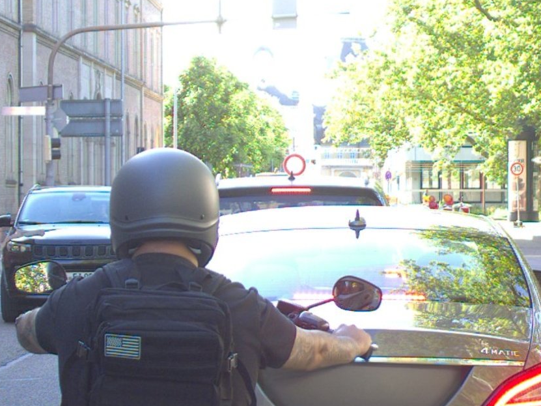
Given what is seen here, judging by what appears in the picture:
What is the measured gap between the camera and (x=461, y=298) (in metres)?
8.12

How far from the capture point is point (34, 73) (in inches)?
2363

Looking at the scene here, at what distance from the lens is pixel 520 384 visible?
796cm

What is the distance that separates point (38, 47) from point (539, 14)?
61.4ft

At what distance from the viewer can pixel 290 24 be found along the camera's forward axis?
170 feet

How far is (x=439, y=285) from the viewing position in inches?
351

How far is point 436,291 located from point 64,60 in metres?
55.4

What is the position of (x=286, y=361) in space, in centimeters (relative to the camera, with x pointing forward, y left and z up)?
(513, -4, -36)

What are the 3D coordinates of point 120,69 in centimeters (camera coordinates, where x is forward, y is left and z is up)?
(7589, 507, 449)

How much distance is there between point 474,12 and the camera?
76.7 metres

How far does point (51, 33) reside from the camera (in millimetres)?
61069

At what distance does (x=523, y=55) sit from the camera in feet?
246

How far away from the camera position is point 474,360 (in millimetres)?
7983

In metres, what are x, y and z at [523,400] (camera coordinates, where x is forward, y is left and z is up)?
(8.01, -0.91, -0.71)
